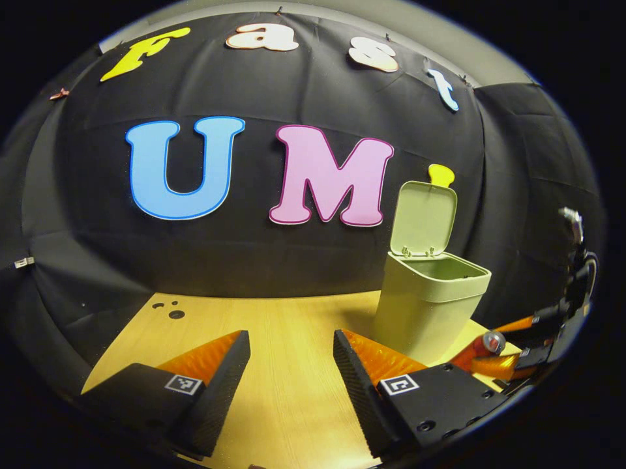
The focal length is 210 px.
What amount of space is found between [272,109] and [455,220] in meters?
0.847

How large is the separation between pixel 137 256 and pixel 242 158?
47.3 cm

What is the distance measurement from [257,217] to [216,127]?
0.296m

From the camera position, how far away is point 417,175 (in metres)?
0.630

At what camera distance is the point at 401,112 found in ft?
1.790

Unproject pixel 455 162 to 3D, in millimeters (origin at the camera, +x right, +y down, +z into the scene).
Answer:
(598, -337, 665)

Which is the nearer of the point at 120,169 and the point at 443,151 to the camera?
the point at 120,169

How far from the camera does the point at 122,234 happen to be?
433 mm

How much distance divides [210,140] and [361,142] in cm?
41.1

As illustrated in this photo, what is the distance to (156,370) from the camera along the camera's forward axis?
0.056 m

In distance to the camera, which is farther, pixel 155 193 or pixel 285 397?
pixel 155 193

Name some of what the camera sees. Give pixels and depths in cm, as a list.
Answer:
- bin (431, 299): 29.8 cm

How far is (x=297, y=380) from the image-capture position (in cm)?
33.8

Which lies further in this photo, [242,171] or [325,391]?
[242,171]

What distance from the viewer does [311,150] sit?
507 millimetres

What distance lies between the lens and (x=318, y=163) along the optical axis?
52.4cm

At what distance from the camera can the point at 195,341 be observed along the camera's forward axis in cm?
41.2

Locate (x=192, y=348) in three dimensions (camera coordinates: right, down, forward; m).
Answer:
(-0.292, 0.324, 0.381)
